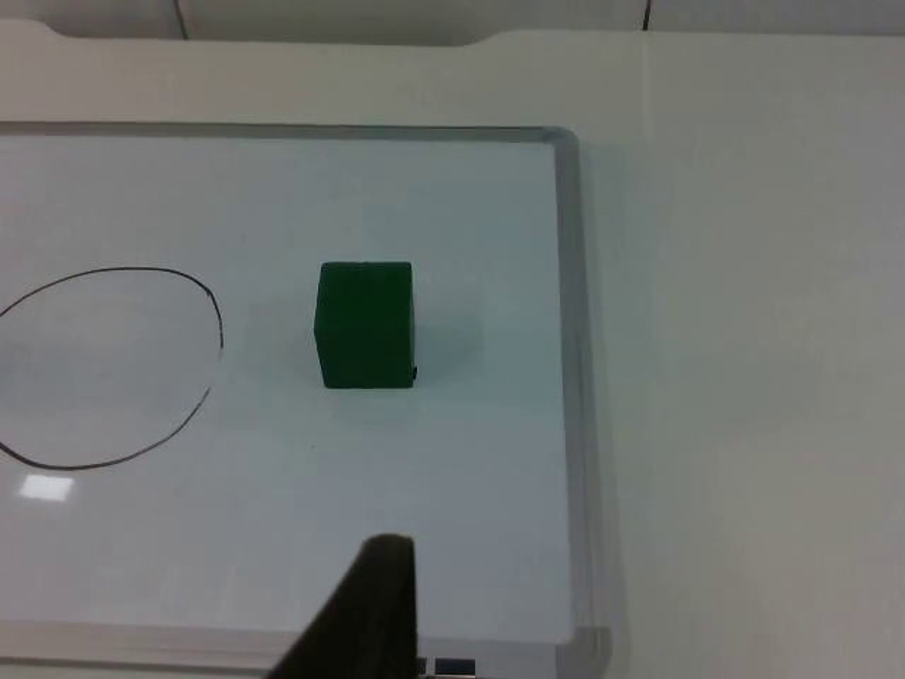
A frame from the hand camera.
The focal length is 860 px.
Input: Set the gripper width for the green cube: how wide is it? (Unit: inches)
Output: 1.9 inches
